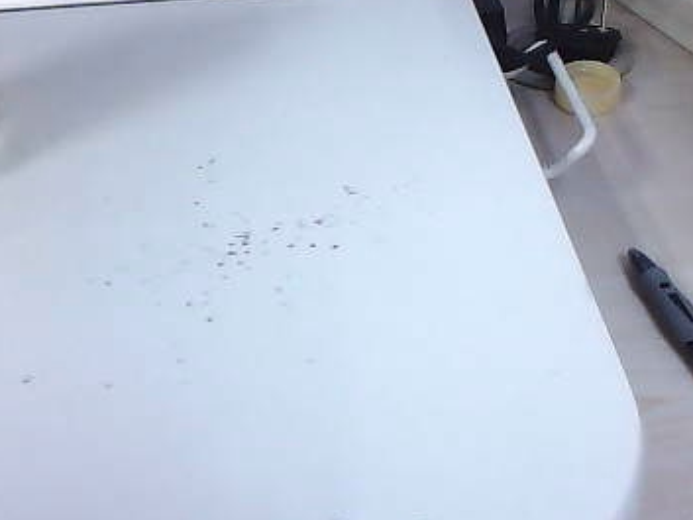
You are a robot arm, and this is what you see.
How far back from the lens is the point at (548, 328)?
Roughly 22.9 cm.
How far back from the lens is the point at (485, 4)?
Roughly 40.5 cm.
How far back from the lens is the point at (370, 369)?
Roughly 22.7 cm.
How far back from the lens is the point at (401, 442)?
Roughly 20.8 cm.
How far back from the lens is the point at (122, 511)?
Roughly 20.5 cm.
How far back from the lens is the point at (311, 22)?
Roughly 39.0 cm.
